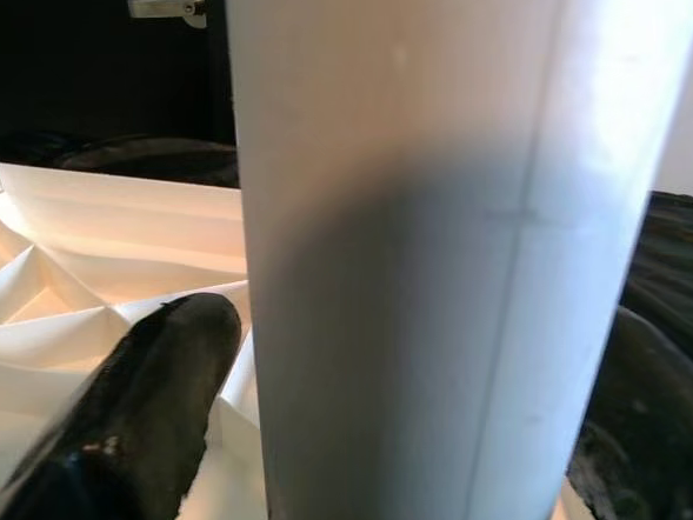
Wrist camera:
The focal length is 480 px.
<question>What's the camera depth reading for point (218,337), in centimeters?</question>
<answer>approx. 8.7 cm</answer>
<question>Estimate depth: point (275,367). Answer in centimeters.</question>
<answer>approx. 6.3 cm</answer>
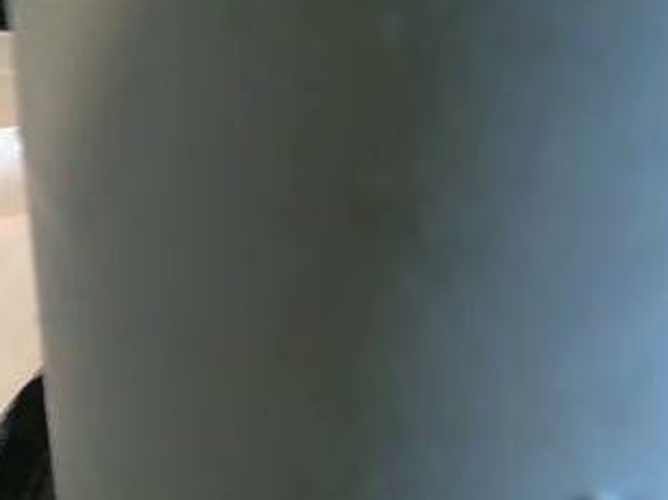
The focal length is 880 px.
<question>What's the camera depth reading for point (307,279), in centimeters?</question>
<answer>approx. 5.2 cm</answer>
<question>Estimate depth: point (647,322). Answer in centimeters.</question>
<answer>approx. 5.4 cm</answer>
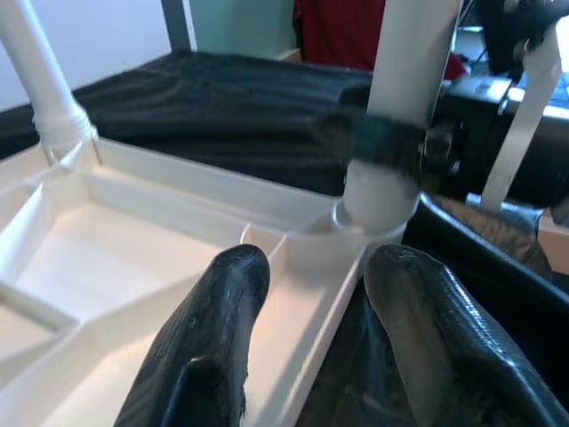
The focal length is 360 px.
<question>What's the camera depth reading for point (447,23), in centimeters?</question>
<answer>approx. 18.1 cm</answer>
<question>Estimate depth: point (453,85). Answer in centimeters.</question>
<answer>approx. 19.5 cm</answer>
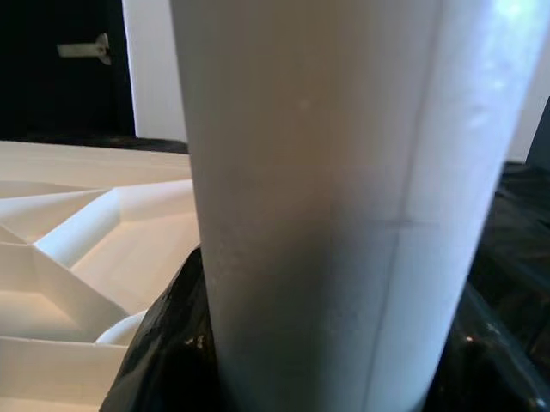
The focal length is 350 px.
<question>What's the camera depth reading for point (268,160), in centimeters?</question>
<answer>approx. 5.3 cm</answer>
<question>Estimate depth: point (192,265). Answer in centimeters.</question>
<answer>approx. 7.0 cm</answer>
